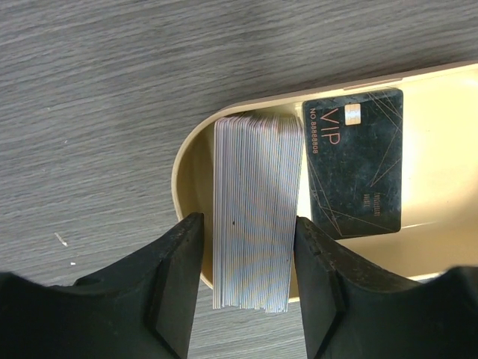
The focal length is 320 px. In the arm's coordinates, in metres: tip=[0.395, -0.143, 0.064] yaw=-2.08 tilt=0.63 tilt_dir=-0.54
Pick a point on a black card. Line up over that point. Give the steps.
Black card: pixel (355, 161)
Going straight down, the gripper lands at: (246, 220)
Offset right in the image: about 0.061 m
Offset up in the image: about 0.020 m
Image right, in the arm's axes = (cos(yaw), sin(yaw)) = (cos(-2.08), sin(-2.08)) = (-0.487, -0.873)
Image up, in the arm's axes = (-sin(yaw), cos(yaw)) = (0.873, -0.487)
Move = offset right * image right + offset up * image up = 0.061 * (-0.487, -0.873) + 0.020 * (0.873, -0.487) = (-0.012, -0.063) m
Goal = tip + move = (0.395, -0.143) + (-0.012, -0.063) = (0.383, -0.206) m
Length of the move = sqrt((-0.012)^2 + (-0.063)^2) = 0.064 m
Lined up to begin with (within 0.02 m)? 0.064 >= 0.02, so no
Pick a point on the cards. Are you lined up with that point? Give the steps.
Cards: pixel (257, 187)
Going straight down, the gripper lands at: (246, 220)
Offset right in the image: about 0.004 m
Offset up in the image: about 0.018 m
Image right, in the arm's axes = (cos(yaw), sin(yaw)) = (cos(-2.08), sin(-2.08)) = (-0.487, -0.873)
Image up, in the arm's axes = (-sin(yaw), cos(yaw)) = (0.873, -0.487)
Move = offset right * image right + offset up * image up = 0.004 * (-0.487, -0.873) + 0.018 * (0.873, -0.487) = (0.014, -0.012) m
Goal = tip + move = (0.395, -0.143) + (0.014, -0.012) = (0.409, -0.155) m
Length of the move = sqrt(0.014^2 + (-0.012)^2) = 0.018 m
Lined up (within 0.02 m)? 0.018 < 0.02, so yes
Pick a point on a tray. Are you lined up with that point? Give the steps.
Tray: pixel (473, 82)
Going straight down, the gripper lands at: (246, 220)
Offset right in the image: about 0.124 m
Offset up in the image: about 0.063 m
Image right, in the arm's axes = (cos(yaw), sin(yaw)) = (cos(-2.08), sin(-2.08)) = (-0.487, -0.873)
Image up, in the arm's axes = (-sin(yaw), cos(yaw)) = (0.873, -0.487)
Move = offset right * image right + offset up * image up = 0.124 * (-0.487, -0.873) + 0.063 * (0.873, -0.487) = (-0.005, -0.139) m
Goal = tip + move = (0.395, -0.143) + (-0.005, -0.139) = (0.390, -0.282) m
Length of the move = sqrt((-0.005)^2 + (-0.139)^2) = 0.139 m
Lined up (within 0.02 m)? 0.139 >= 0.02, so no
